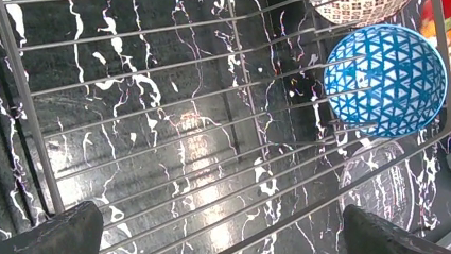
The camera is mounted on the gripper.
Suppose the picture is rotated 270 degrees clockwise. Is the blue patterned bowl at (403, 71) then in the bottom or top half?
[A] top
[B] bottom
[A]
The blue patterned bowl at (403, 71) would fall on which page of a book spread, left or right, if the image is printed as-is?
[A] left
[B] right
[B]
